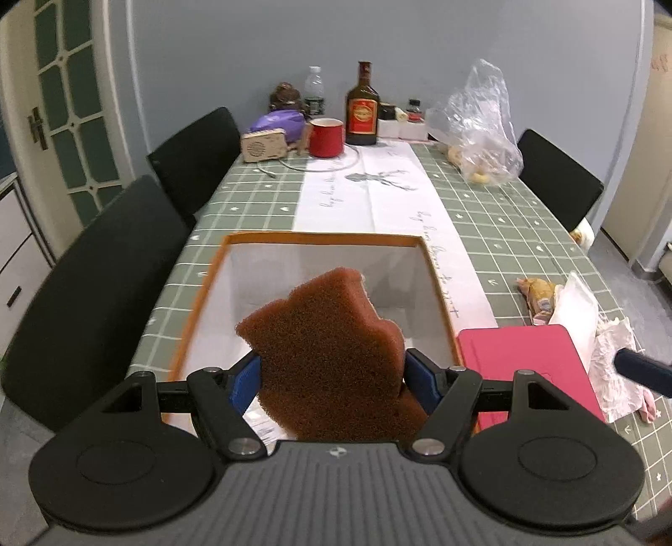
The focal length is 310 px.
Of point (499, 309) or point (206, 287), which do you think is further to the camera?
point (499, 309)

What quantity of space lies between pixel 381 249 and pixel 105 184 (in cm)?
149.7

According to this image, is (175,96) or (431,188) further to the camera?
(175,96)

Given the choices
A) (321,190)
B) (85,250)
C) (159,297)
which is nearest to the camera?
(85,250)

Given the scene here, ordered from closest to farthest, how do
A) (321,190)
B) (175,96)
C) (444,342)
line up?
(444,342), (321,190), (175,96)

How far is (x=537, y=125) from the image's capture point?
913 mm

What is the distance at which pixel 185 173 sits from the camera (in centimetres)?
58.0

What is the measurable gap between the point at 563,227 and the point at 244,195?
74.7cm

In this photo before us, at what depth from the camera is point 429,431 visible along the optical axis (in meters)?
0.06

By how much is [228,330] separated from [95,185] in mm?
1464

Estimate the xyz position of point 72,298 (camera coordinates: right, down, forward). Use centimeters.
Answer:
(-33.0, 2.2, 28.6)

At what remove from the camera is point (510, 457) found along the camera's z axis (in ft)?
0.17

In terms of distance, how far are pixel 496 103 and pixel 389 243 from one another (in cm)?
77.8

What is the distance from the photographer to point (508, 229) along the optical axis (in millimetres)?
552

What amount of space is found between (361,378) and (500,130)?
34.40 inches

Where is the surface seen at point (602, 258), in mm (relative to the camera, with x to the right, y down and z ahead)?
(2000, -173, 1730)

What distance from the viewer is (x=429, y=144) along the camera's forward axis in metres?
0.88

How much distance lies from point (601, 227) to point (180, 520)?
3.16m

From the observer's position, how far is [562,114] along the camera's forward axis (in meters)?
0.86

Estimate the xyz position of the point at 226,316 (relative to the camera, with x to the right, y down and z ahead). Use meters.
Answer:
(-0.118, 0.037, 0.318)

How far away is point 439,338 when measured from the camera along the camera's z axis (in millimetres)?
261

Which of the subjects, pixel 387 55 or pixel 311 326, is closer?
pixel 311 326

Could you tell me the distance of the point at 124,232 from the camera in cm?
38.9
